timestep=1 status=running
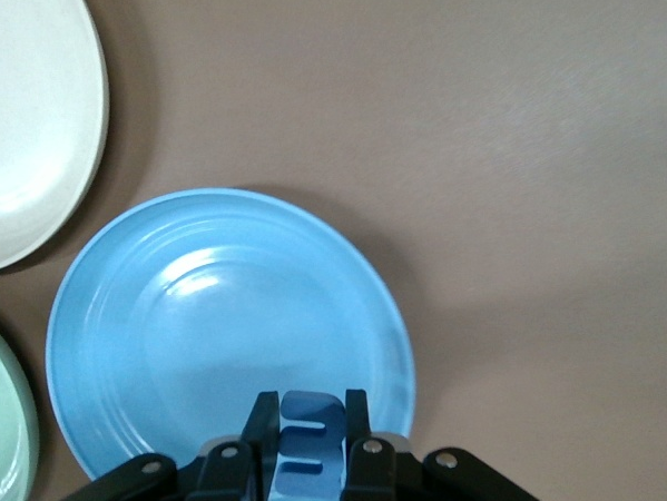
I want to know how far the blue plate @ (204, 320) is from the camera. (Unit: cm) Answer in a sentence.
Seen from the camera, the blue plate @ (204, 320) lies at a depth of 23.9 centimetres.

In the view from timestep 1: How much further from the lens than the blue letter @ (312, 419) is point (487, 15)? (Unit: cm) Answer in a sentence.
Relative to the camera, point (487, 15) is deeper than the blue letter @ (312, 419) by 6.9 centimetres.

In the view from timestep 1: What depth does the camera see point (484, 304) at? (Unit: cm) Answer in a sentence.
Relative to the camera, point (484, 304) sits at a depth of 22.8 centimetres.

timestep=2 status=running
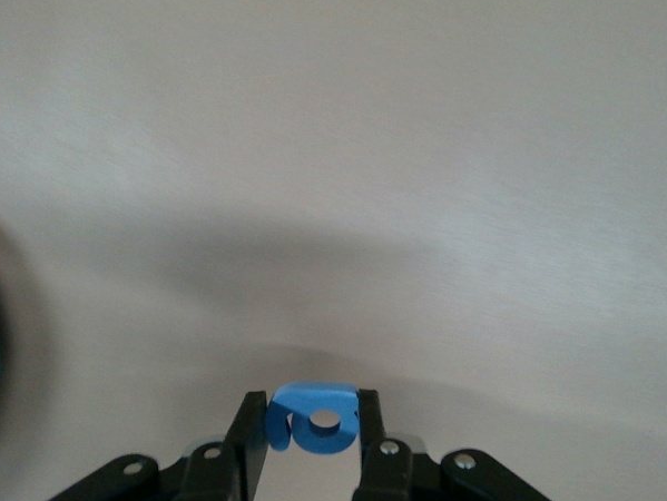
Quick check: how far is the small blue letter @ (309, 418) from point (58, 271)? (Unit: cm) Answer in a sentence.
Between the small blue letter @ (309, 418) and point (58, 271), the distance is 16.0 centimetres.

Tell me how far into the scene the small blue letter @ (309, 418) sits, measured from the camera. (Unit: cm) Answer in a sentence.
Measured from the camera, the small blue letter @ (309, 418) is 14.5 centimetres away.

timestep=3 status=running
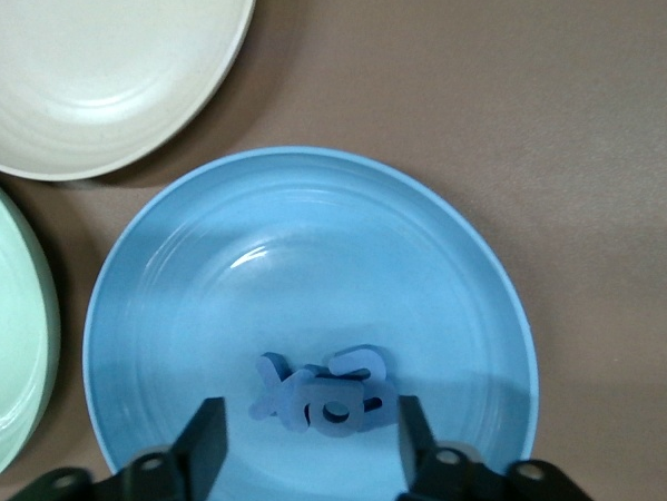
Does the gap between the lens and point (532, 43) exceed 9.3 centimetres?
yes

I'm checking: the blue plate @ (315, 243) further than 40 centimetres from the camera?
no

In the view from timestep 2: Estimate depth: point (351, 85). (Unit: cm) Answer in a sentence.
The z-distance from the camera to point (351, 85) is 20.7 centimetres.

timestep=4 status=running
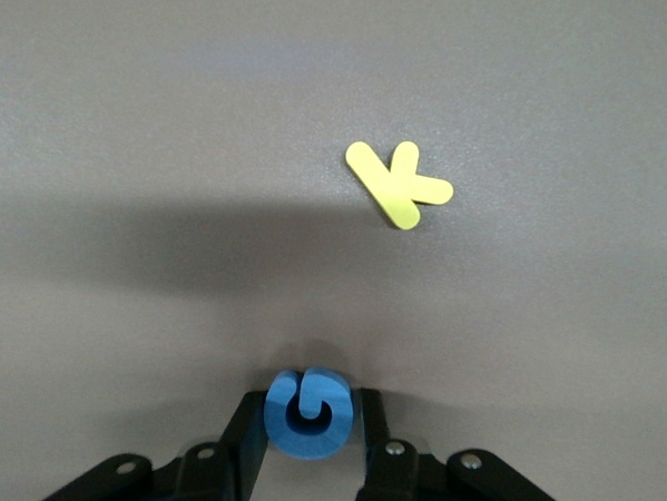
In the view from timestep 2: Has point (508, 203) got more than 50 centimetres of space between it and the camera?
no

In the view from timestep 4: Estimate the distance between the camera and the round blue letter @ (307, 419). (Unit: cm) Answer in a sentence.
In camera coordinates, the round blue letter @ (307, 419) has a depth of 14.9 centimetres.

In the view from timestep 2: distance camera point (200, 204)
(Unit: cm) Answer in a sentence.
From the lens, point (200, 204) is about 21.4 centimetres away.

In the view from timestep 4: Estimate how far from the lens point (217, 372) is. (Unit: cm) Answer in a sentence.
The depth of point (217, 372) is 15.1 centimetres.

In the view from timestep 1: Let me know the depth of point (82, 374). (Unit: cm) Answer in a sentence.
Along the camera's viewing axis, point (82, 374) is 24.3 centimetres out.

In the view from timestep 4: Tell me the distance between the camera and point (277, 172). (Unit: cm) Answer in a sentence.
The z-distance from the camera to point (277, 172) is 14.4 centimetres.

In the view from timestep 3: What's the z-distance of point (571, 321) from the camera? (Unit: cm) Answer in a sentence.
Looking through the camera, point (571, 321) is about 18.2 centimetres away.

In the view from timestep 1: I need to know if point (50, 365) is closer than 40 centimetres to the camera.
yes

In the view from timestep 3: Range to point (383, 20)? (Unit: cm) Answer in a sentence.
As far as I can tell, point (383, 20) is 18.9 centimetres from the camera.

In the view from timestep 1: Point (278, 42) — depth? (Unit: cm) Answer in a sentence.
Point (278, 42) has a depth from the camera of 22.8 centimetres.

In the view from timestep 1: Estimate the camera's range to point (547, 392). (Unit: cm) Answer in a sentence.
The picture puts point (547, 392) at a depth of 22.9 centimetres.

